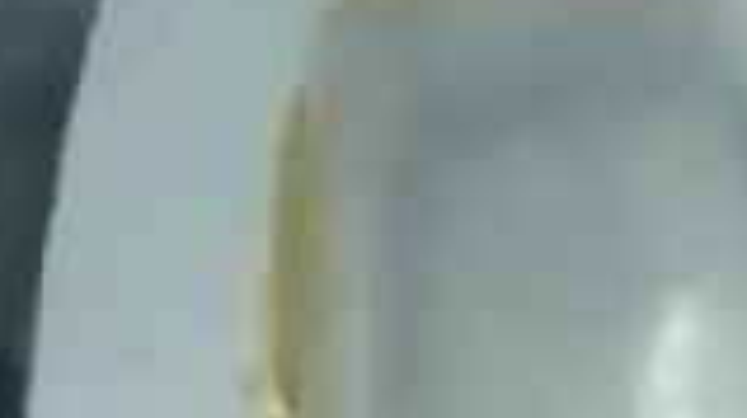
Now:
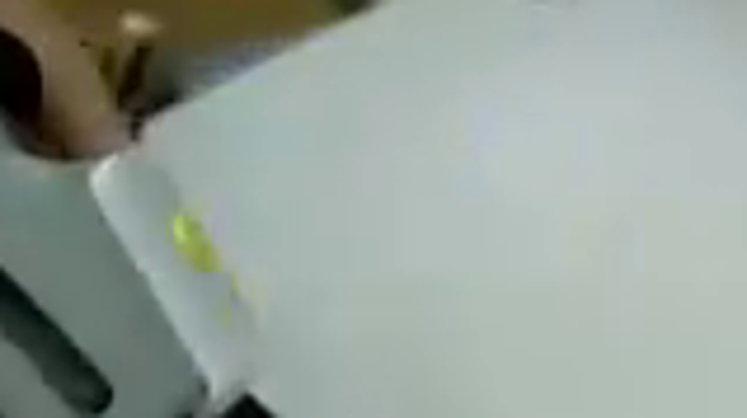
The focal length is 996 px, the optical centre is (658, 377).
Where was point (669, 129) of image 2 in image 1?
out of view
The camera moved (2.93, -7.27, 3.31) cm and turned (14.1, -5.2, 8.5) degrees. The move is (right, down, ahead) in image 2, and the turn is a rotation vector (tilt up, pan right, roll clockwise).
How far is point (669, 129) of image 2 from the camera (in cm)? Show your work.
In image 1: out of view, so can't triangulate
Depth by eye ≈ 38.5 cm
